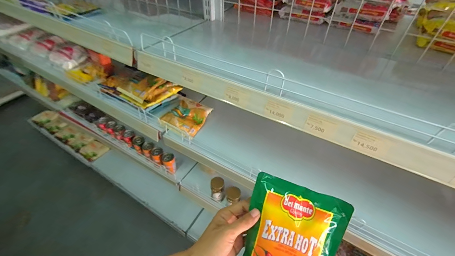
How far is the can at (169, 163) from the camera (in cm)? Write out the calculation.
Endpoints: (169, 152), (171, 173)
True span: about 9.2 cm
Span in pixels = sqrt((171 - 169)^2 + (173 - 152)^2) = 21 px
Focal length: about 210 px
Depth = focal length * true span / span in pixels = 210 * 9.2 / 21 = 92.0 cm
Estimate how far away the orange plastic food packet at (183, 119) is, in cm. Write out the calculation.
Endpoints: (164, 114), (200, 129)
True span: about 13.4 cm
Span in pixels = sqrt((200 - 164)^2 + (129 - 114)^2) = 39 px
Depth = focal length * true span / span in pixels = 210 * 13.4 / 39 = 72.2 cm
